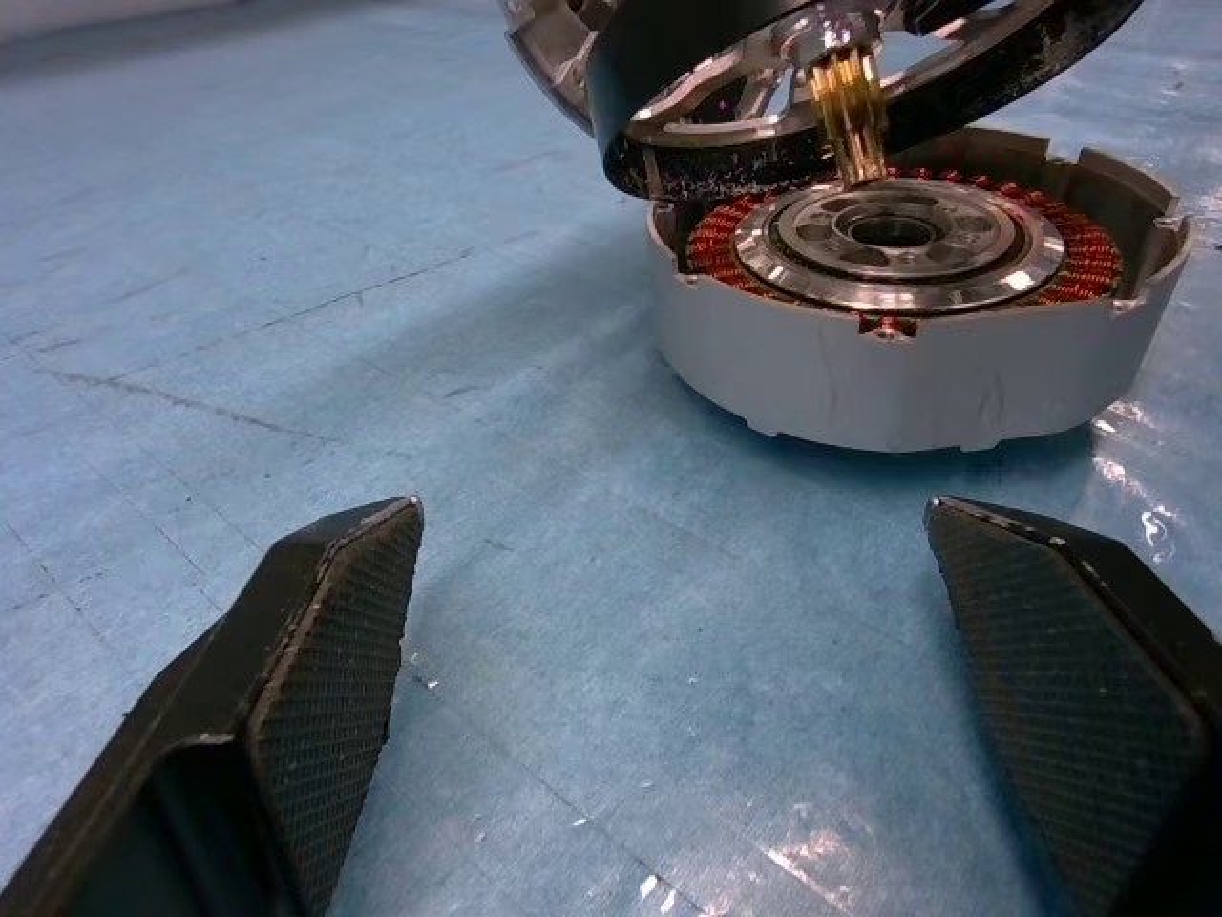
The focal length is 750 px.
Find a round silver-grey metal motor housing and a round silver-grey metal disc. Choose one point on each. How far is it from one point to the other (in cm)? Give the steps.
Round silver-grey metal motor housing: pixel (978, 373), depth ≈ 11.2 cm
Round silver-grey metal disc: pixel (902, 243), depth ≈ 14.6 cm
Gap in the image plane ≈ 2.9 cm
Depth gap = 14.6 − 11.2 = 3.4 cm
Total distance = √(gap in the image plane² + depth gap²) = √(2.9² + 3.4²) = 4.5 cm
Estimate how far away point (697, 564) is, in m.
0.12
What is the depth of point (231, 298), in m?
0.19
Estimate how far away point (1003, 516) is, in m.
0.08
